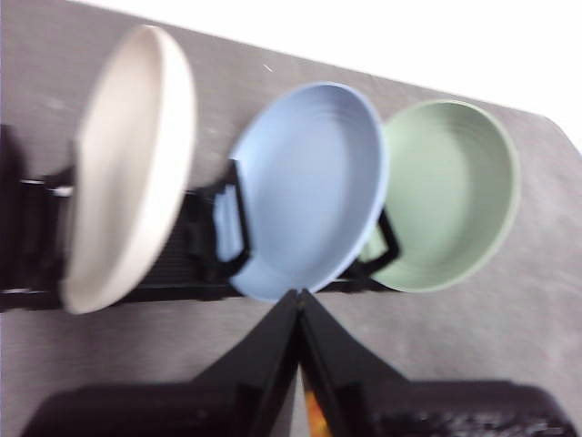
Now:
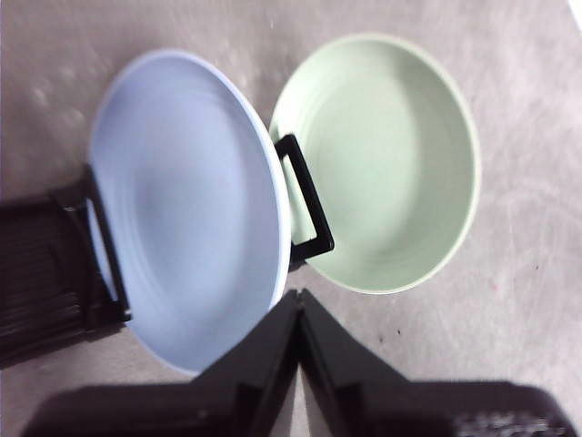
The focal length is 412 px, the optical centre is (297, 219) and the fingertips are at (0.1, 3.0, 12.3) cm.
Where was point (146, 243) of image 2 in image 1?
[261, 225]
